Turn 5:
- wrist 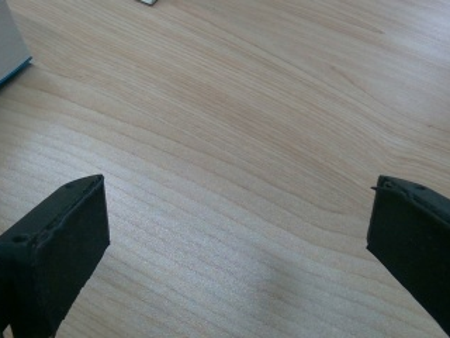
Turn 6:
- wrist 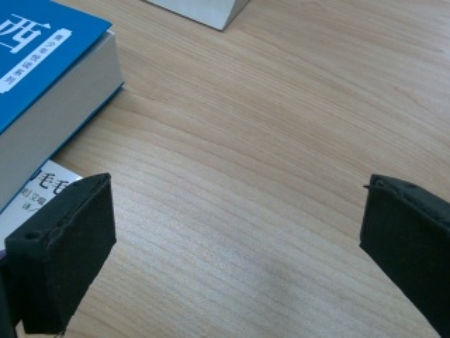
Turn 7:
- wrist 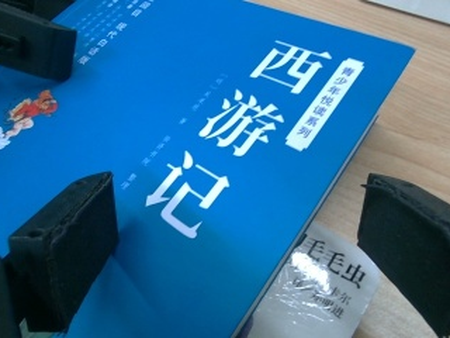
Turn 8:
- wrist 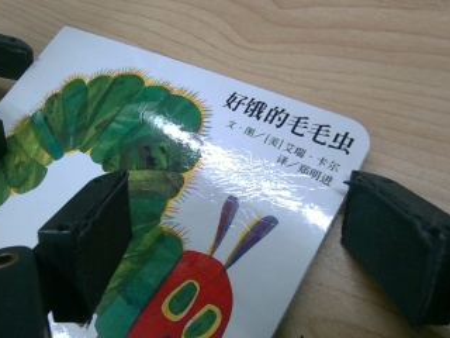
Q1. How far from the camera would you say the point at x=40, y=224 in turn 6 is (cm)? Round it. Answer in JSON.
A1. {"result_cm": 6}

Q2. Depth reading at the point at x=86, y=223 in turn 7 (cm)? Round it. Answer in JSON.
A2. {"result_cm": 7}

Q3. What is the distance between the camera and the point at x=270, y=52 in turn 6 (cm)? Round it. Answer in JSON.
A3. {"result_cm": 22}

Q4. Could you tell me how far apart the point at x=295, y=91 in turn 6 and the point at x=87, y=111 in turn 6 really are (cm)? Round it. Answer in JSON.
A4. {"result_cm": 13}

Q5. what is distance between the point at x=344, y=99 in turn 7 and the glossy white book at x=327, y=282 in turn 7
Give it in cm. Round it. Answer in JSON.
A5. {"result_cm": 7}

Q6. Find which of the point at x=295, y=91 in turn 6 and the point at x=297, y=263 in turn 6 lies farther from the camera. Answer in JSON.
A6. {"result": "point at x=295, y=91 in turn 6"}

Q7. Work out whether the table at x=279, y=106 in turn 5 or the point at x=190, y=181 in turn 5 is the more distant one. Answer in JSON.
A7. {"result": "table at x=279, y=106 in turn 5"}

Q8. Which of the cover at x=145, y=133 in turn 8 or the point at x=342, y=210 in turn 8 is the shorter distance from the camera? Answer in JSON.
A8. {"result": "point at x=342, y=210 in turn 8"}

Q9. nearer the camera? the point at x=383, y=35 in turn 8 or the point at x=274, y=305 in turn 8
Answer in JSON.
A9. {"result": "point at x=274, y=305 in turn 8"}

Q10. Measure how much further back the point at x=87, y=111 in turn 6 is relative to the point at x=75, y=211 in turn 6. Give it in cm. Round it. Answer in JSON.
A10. {"result_cm": 9}

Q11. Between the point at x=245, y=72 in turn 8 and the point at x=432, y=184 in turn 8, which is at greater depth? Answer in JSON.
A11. {"result": "point at x=245, y=72 in turn 8"}

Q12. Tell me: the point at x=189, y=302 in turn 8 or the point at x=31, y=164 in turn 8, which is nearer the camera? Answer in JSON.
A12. {"result": "point at x=189, y=302 in turn 8"}

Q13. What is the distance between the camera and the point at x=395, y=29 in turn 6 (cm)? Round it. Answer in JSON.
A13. {"result_cm": 24}

